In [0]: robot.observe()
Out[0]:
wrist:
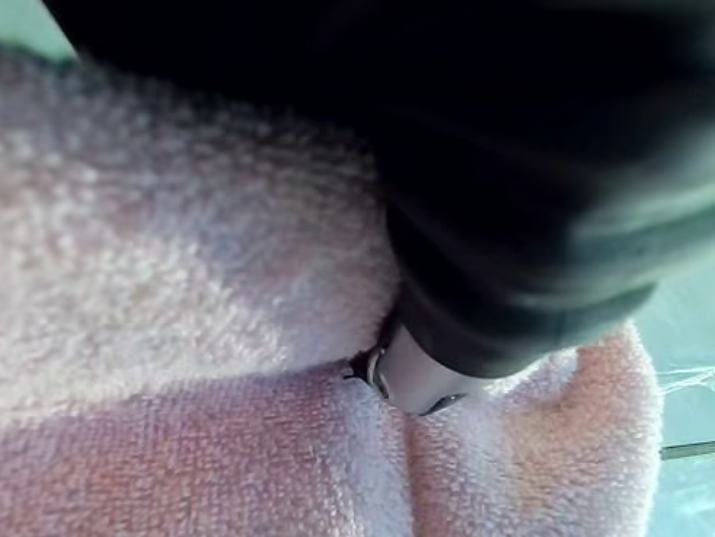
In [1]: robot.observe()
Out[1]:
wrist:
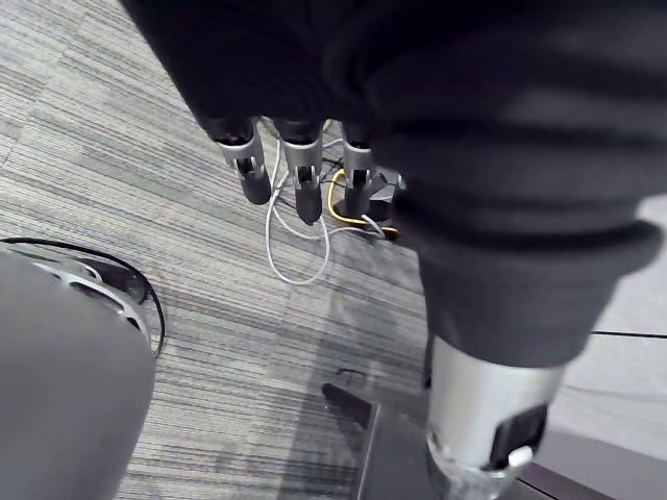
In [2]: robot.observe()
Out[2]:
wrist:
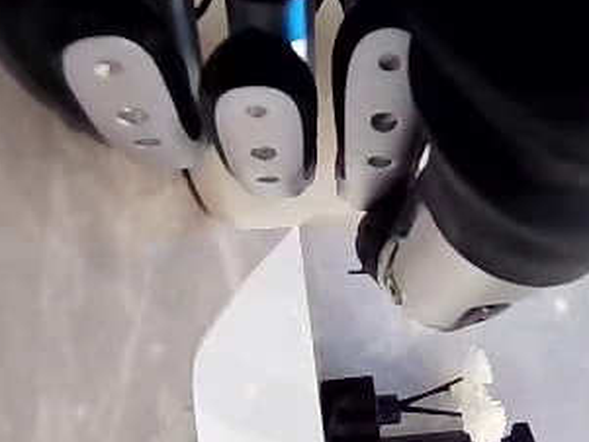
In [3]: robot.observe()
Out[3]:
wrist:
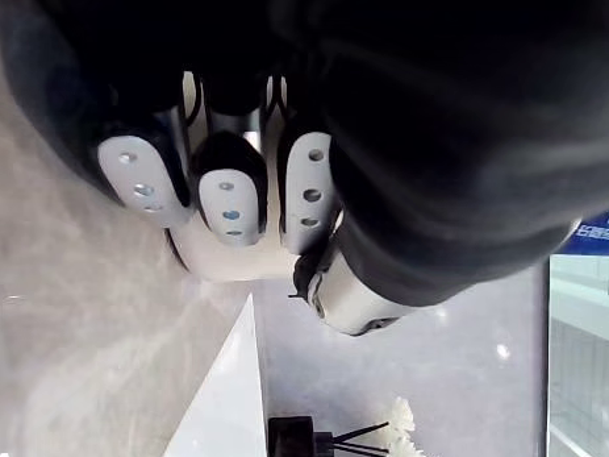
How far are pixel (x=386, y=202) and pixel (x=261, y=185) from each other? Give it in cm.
4.3 centimeters
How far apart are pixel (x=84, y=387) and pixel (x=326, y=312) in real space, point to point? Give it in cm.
6.8 centimeters
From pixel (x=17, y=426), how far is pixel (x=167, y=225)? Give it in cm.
6.6 centimeters
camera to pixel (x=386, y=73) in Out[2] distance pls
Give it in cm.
8.9 centimeters
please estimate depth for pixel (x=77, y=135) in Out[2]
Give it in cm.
11.5 centimeters
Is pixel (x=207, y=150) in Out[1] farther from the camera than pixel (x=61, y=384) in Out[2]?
yes
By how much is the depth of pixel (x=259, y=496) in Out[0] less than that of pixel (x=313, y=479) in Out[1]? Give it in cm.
51.0 centimeters
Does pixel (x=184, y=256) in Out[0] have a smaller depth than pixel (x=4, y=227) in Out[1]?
yes
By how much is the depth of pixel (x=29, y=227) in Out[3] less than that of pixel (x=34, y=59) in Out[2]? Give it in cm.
2.4 centimeters
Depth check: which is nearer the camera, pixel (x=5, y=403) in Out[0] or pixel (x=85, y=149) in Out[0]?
pixel (x=85, y=149) in Out[0]
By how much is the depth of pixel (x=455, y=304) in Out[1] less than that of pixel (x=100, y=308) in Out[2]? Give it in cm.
5.3 centimeters
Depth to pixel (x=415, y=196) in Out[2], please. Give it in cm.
9.9 centimeters
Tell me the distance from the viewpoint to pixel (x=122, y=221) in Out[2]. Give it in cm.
13.1 centimeters
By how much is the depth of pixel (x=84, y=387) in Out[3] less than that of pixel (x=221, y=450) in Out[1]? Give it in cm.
43.3 centimeters
